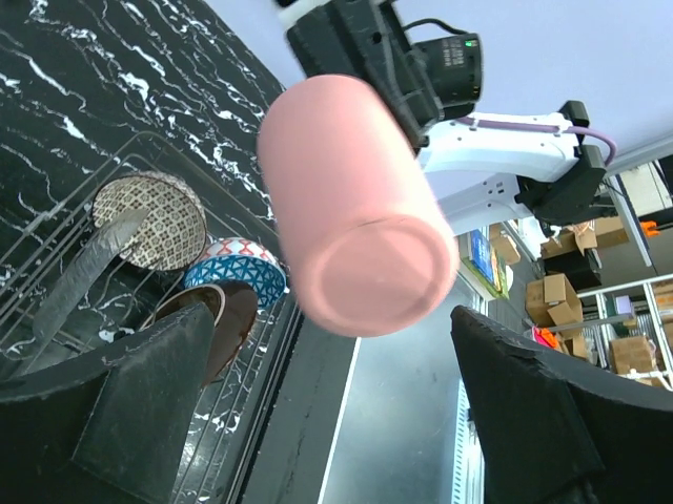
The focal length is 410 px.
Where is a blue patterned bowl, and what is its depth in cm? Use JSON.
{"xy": [232, 257], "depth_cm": 43.9}
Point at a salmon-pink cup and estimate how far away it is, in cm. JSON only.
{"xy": [368, 242], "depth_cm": 13.7}
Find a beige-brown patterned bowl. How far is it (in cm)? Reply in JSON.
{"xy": [171, 236], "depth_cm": 44.1}
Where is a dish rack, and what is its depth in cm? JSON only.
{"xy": [36, 254], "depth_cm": 41.2}
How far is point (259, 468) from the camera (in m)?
0.518
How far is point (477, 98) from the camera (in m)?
0.348
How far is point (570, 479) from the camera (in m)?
0.075
